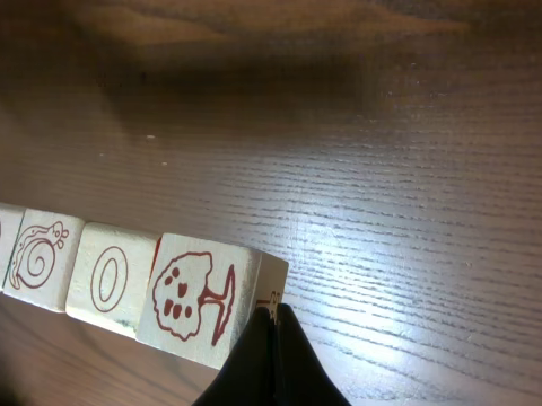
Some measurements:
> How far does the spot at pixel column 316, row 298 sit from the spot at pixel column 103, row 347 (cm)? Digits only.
20.2
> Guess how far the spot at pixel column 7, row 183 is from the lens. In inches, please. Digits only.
11.0
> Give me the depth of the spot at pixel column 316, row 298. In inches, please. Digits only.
8.2
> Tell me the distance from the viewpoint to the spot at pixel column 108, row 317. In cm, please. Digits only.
10.2
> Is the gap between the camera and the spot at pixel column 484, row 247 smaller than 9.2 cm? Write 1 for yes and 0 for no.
0
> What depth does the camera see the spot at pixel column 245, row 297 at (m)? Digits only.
0.089
